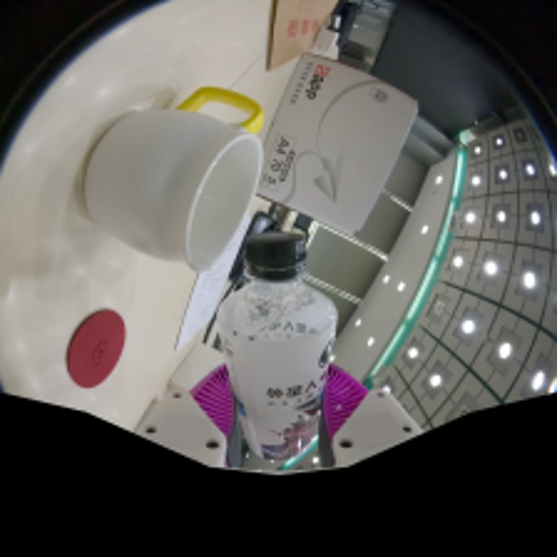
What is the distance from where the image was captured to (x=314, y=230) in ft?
16.203

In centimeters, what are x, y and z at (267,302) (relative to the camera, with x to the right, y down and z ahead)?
(-0.5, 1.0, 9.1)

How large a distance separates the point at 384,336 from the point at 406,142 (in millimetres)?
4176

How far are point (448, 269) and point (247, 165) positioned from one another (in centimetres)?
343.2

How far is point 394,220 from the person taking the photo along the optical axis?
4565mm

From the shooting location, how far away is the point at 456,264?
2309 millimetres

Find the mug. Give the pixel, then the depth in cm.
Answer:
[170,180], 7.1 cm

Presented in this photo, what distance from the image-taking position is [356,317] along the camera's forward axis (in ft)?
17.010

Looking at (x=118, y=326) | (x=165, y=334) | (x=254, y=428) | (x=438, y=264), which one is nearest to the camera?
(x=254, y=428)

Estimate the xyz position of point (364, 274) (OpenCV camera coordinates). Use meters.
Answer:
(2.098, -0.064, 5.131)

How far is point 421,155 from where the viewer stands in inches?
140.70

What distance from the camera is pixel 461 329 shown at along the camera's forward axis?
1781 millimetres

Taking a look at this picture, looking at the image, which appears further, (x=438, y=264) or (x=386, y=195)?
(x=386, y=195)

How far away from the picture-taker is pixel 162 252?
91 millimetres

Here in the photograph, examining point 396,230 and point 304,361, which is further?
point 396,230

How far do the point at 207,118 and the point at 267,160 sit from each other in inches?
12.08

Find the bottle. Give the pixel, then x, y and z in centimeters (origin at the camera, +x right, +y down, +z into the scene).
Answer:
[274, 349], at (-0.2, 2.8, 8.1)

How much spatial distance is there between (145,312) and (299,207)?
31.3 centimetres

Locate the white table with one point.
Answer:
(75, 274)

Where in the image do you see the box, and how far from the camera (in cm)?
[336, 130], 29.3 cm

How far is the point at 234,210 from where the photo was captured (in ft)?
0.482
